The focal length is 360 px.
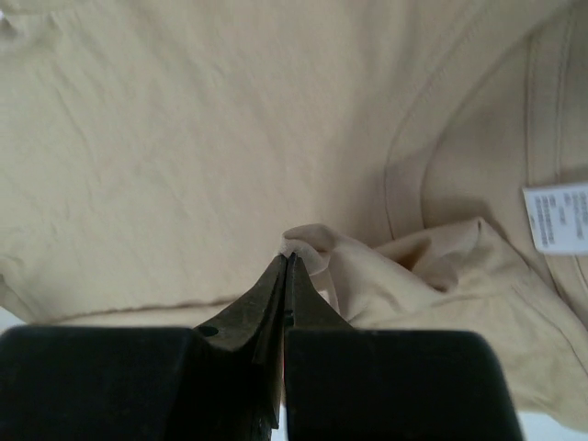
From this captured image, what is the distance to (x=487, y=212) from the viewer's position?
16.0cm

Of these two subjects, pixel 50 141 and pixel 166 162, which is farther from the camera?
pixel 50 141

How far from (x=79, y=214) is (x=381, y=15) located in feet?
0.938

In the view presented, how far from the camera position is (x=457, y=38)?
5.22 inches

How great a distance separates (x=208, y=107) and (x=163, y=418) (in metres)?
0.186

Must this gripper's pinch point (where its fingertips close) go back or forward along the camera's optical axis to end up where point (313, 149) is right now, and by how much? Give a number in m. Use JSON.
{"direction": "forward", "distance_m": 0.032}

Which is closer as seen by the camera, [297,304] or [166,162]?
[297,304]

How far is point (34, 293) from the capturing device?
44.7 cm

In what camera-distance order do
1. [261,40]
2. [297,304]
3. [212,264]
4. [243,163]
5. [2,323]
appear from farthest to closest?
[2,323], [212,264], [243,163], [261,40], [297,304]

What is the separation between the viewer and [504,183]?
0.495 ft

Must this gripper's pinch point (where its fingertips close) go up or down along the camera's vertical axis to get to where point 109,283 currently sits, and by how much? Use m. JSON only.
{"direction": "down", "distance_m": 0.044}

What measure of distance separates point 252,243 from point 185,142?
74 mm

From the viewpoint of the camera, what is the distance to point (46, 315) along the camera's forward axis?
47.1cm

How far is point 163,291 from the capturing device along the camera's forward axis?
1.021 feet

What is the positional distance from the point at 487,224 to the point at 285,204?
104mm

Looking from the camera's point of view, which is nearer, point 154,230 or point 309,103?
point 309,103

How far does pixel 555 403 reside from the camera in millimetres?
184

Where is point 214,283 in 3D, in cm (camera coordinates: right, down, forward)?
(-6.6, 4.9, 27.4)

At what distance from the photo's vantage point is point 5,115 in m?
0.276

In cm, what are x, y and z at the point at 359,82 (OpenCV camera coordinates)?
(2.5, -5.9, 15.5)

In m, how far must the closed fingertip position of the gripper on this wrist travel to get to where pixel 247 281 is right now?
0.115

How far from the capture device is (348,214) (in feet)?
0.630

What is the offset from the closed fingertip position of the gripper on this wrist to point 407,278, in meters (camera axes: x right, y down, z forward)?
(0.056, 0.010, 0.022)

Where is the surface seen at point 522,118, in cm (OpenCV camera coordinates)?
(8.4, -3.9, 13.7)

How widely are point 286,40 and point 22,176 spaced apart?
0.939 feet

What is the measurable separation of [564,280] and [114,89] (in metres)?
0.260

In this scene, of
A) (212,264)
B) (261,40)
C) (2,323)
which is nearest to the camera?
(261,40)
